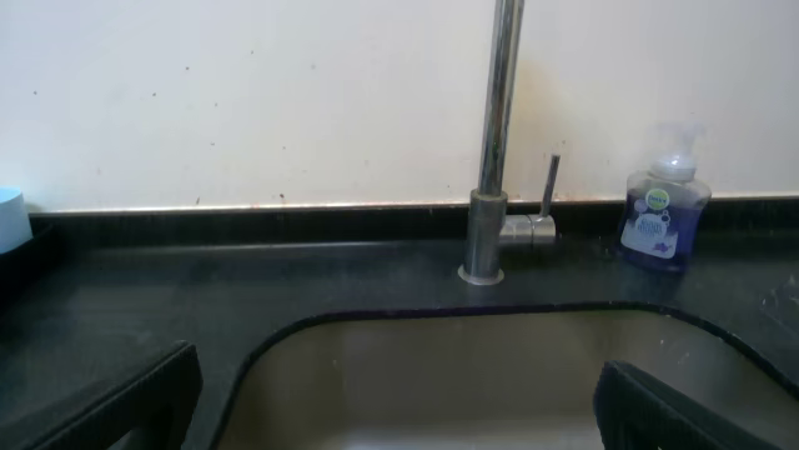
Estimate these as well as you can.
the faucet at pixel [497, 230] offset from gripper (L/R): 10 centimetres right.
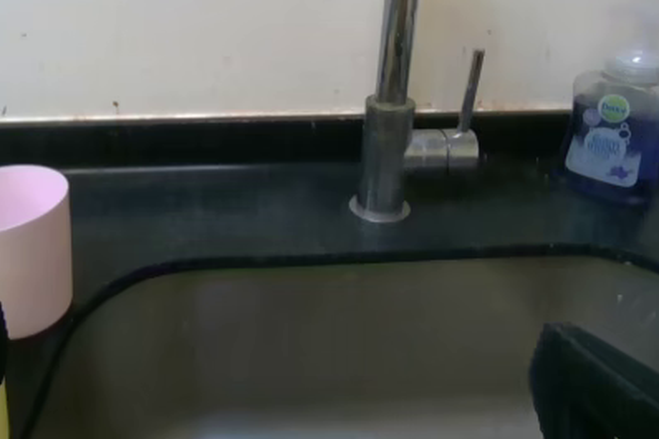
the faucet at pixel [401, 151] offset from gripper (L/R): 10 centimetres right.
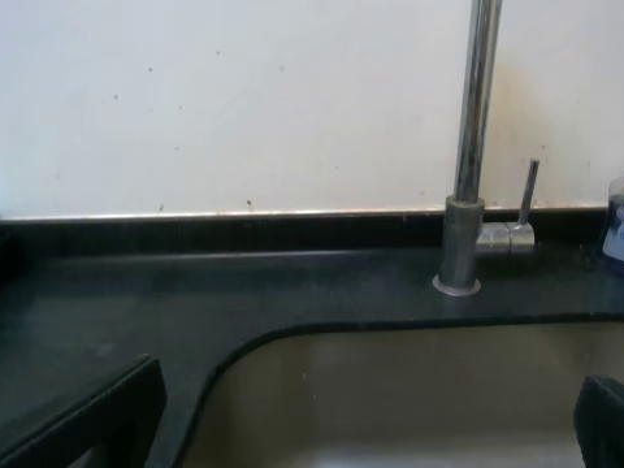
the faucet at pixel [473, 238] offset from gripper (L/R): 10 centimetres right.
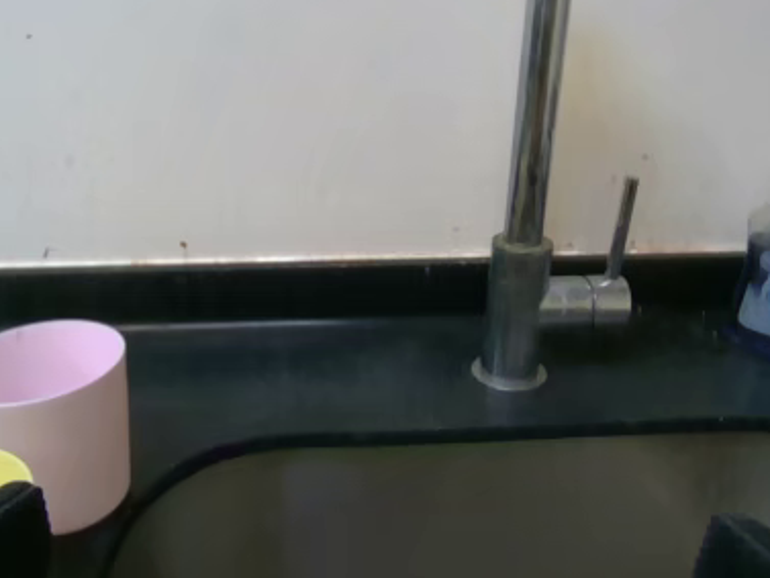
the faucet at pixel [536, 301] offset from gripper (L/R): 10 centimetres right.
